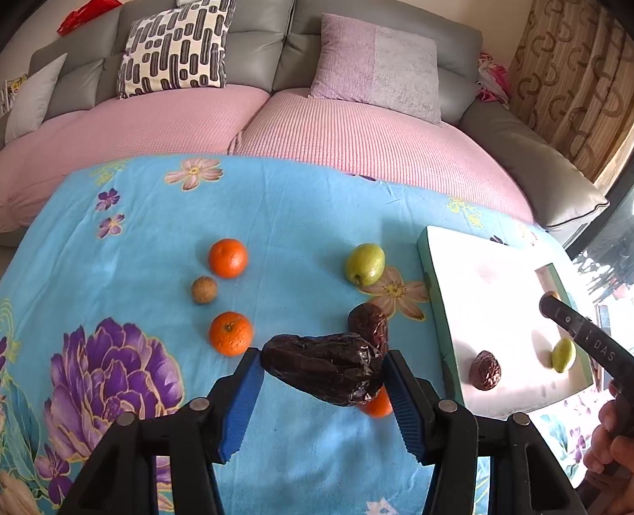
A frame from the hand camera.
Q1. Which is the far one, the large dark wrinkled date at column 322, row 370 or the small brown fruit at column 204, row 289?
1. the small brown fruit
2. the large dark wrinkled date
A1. 1

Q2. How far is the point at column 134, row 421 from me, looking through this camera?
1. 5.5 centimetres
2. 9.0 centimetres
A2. 1

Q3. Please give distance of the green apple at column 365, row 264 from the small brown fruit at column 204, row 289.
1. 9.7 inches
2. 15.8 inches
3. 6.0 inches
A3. 3

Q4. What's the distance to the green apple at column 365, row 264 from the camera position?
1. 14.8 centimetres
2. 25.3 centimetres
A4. 2

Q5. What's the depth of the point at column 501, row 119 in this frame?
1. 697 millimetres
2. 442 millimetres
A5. 1

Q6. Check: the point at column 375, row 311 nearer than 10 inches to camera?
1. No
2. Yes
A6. 2

